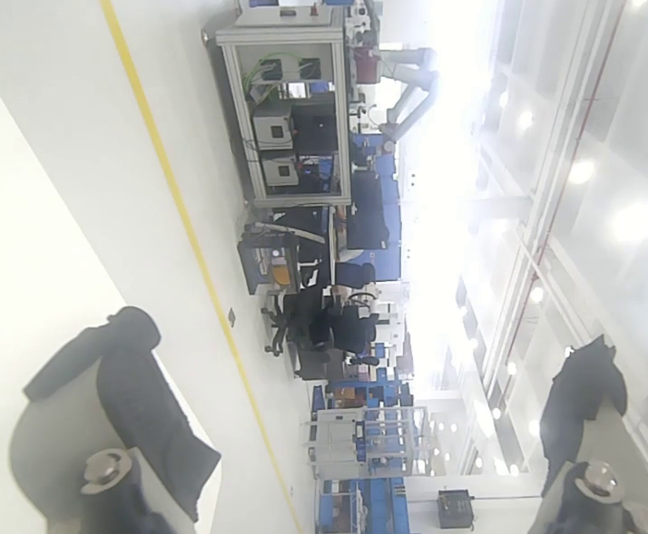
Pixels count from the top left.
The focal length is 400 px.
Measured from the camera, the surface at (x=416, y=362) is 685.9 centimeters away.
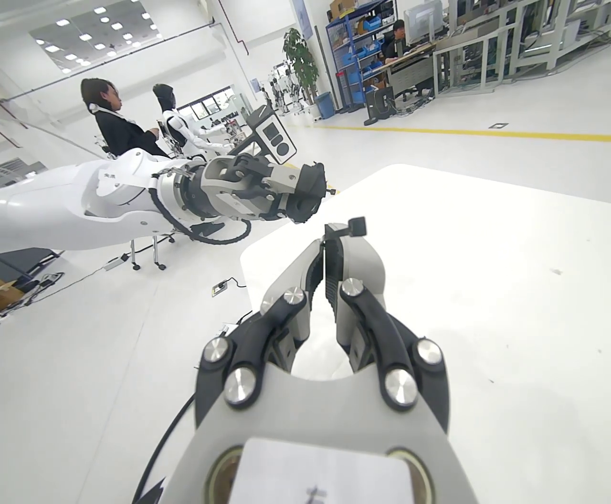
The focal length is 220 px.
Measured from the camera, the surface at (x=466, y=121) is 247.2 centimeters away.
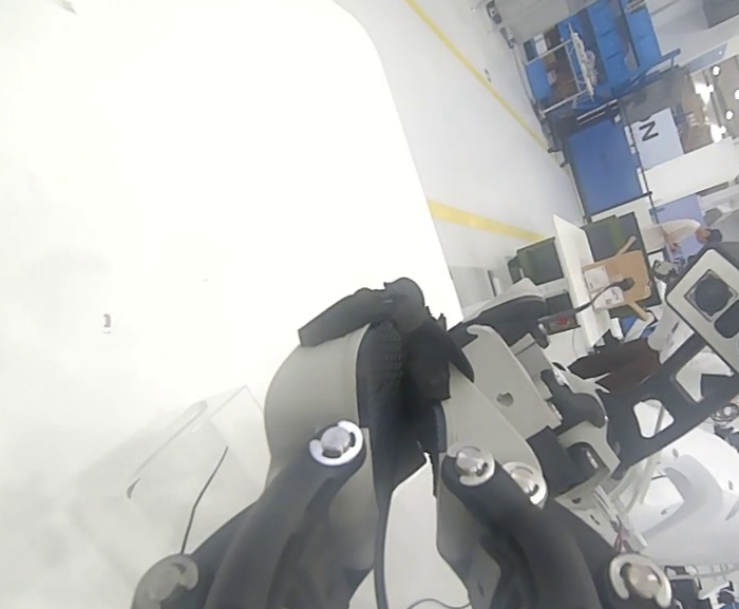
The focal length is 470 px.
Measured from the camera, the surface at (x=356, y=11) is 237.1 centimeters away.
